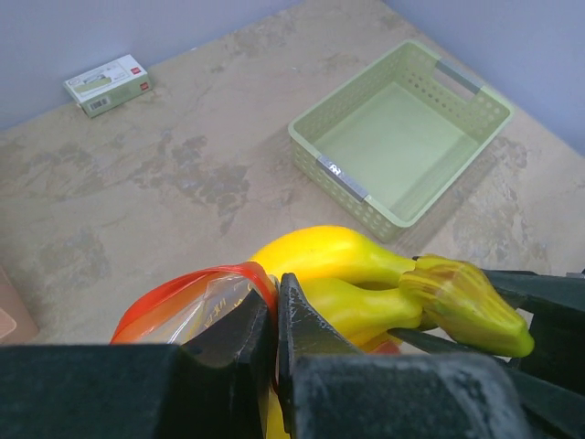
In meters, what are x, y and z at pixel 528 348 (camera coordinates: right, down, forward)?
(0.090, 0.049, 0.137)

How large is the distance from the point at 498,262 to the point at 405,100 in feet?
1.034

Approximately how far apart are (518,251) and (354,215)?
253 millimetres

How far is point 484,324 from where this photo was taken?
134mm

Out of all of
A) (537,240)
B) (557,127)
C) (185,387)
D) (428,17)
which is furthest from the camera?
(428,17)

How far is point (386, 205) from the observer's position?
0.530 meters

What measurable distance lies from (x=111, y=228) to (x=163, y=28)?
346mm

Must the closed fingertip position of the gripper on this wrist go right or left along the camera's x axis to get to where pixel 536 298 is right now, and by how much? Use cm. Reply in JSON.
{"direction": "right", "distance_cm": 10.6}

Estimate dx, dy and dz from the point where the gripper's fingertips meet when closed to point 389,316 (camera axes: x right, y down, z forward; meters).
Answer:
(0.048, 0.016, 0.005)

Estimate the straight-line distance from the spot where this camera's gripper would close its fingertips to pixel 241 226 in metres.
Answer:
0.355

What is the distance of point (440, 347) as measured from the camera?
6.00 inches

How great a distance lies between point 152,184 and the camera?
0.510m

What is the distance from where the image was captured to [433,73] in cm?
58.4

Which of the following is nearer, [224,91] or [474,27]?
[224,91]

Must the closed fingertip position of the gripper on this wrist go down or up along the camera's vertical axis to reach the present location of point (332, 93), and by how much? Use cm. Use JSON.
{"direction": "up", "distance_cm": 20.9}

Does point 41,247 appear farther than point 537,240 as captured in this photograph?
No

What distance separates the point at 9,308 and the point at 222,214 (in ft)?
0.856

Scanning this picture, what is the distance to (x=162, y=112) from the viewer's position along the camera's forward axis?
567mm

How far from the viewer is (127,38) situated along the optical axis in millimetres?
555

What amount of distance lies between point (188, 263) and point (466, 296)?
390mm

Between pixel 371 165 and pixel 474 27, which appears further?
pixel 474 27

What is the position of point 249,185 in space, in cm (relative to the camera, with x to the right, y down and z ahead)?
(-7.0, -5.5, 52.5)

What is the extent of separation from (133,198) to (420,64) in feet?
1.640

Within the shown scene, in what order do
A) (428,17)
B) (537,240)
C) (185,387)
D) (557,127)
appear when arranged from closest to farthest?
(185,387), (537,240), (557,127), (428,17)

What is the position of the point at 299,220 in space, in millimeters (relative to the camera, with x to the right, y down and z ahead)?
(3, -3, 508)

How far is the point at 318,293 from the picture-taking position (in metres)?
0.156

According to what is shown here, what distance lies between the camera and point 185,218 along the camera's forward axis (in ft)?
1.617
